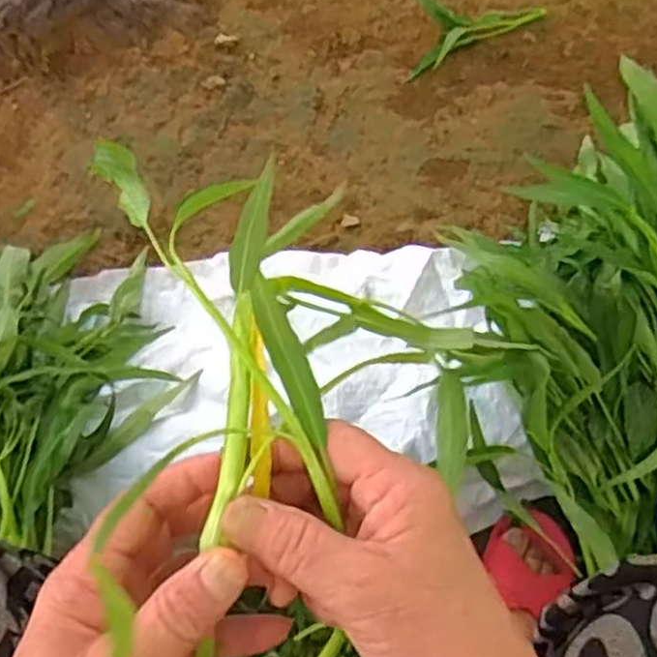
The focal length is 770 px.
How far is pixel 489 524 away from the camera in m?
0.80

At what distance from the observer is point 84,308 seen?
88.9 centimetres

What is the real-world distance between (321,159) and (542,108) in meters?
0.32

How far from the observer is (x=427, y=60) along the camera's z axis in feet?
3.58

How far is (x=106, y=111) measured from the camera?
1052mm

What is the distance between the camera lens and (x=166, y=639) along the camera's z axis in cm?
26.3

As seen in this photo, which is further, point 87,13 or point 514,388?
point 87,13

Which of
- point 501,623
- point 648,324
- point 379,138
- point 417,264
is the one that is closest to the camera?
point 501,623

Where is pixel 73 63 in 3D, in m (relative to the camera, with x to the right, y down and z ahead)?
(-0.362, -0.375, 1.084)

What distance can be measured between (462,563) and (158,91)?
0.96 meters

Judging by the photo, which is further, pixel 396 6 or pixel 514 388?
pixel 396 6

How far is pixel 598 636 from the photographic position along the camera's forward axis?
35.0 centimetres

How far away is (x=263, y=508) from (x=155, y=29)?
1019 millimetres

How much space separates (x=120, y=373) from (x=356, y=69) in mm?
581

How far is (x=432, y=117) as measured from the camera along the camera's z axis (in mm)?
1057

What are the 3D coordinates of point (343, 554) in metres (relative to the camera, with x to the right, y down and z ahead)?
(0.005, 0.079, 0.266)

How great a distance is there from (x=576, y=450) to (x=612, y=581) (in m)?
0.35

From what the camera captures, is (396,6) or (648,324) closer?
(648,324)

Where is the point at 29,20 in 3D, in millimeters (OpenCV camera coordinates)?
(-417, -429, 1067)

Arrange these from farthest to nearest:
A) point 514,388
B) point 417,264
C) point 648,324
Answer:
point 417,264 > point 514,388 > point 648,324

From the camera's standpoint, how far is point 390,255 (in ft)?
2.92

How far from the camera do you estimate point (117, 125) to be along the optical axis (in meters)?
1.04

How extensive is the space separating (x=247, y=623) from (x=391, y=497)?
0.311ft
